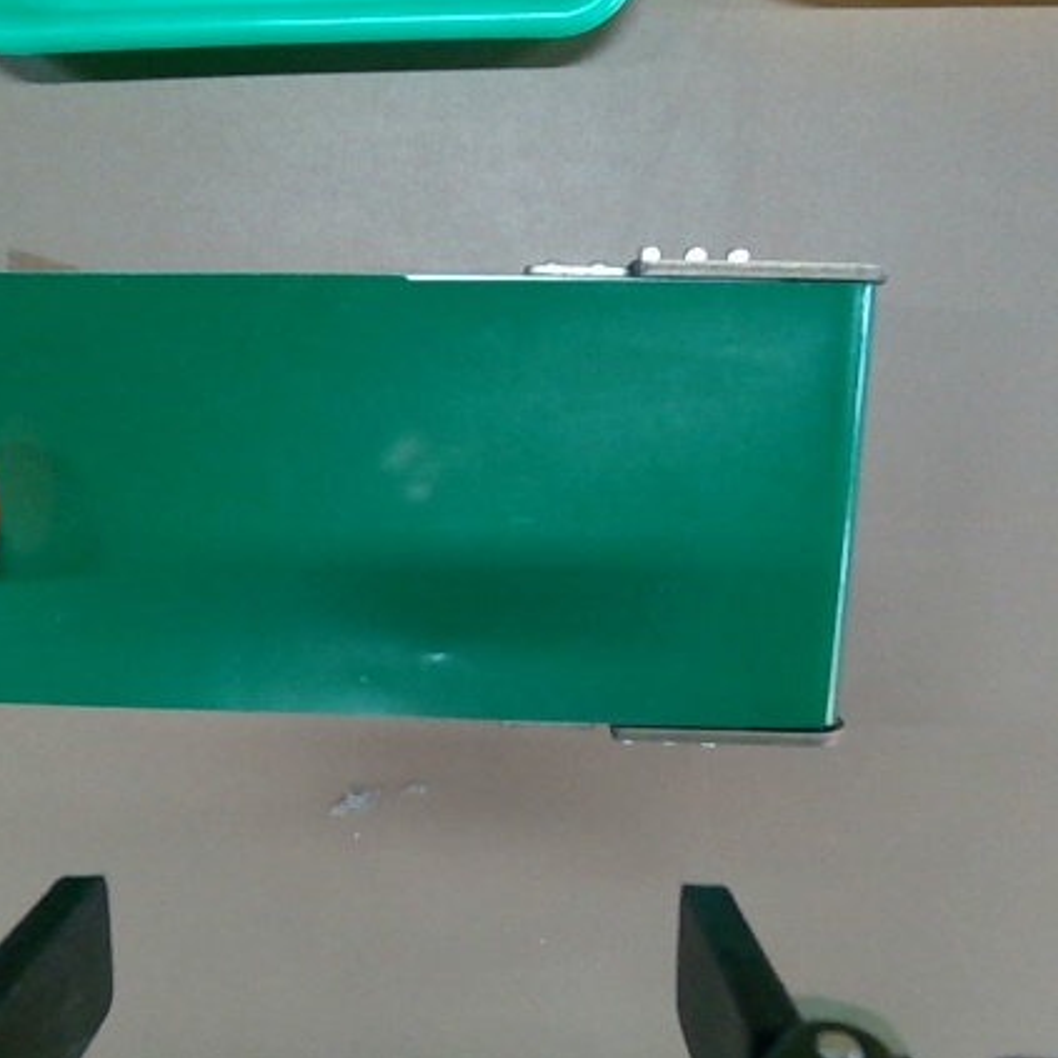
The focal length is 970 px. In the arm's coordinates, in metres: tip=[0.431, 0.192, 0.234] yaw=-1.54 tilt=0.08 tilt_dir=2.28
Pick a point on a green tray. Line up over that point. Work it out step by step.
Green tray: at (13, 1)
Going straight down, the gripper lands at: (460, 650)
Error right in the picture ≈ -0.167 m
Error up in the picture ≈ 0.233 m
Picture right, in the arm's axes = (cos(yaw), sin(yaw)) = (cos(-1.54), sin(-1.54)) = (0.031, -1.000)
Picture up, in the arm's axes = (-sin(yaw), cos(yaw)) = (1.000, 0.031)
Move = error right × picture right + error up × picture up = -0.167 × (0.031, -1.000) + 0.233 × (1.000, 0.031) = (0.228, 0.174) m
Goal = tip + move = (0.431, 0.192) + (0.228, 0.174) = (0.659, 0.366) m
Length of the move = √(0.228² + 0.174²) = 0.287 m
Lined up already (within 0.02 m)? 0.287 ≥ 0.02, so no
